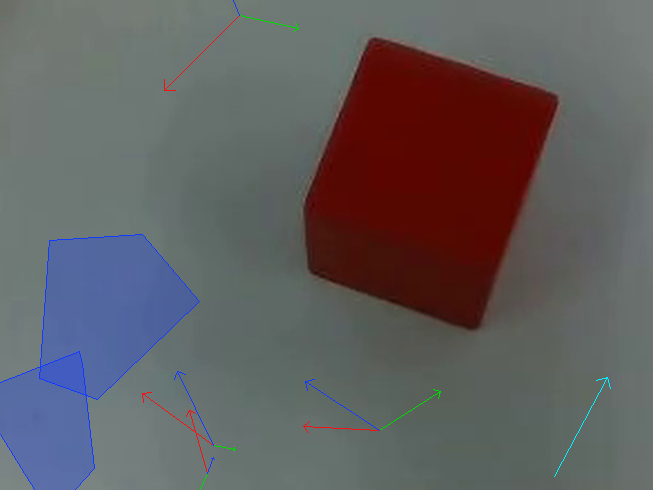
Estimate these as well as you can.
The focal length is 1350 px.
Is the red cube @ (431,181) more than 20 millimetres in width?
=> Yes.
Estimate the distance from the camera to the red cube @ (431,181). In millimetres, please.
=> 328
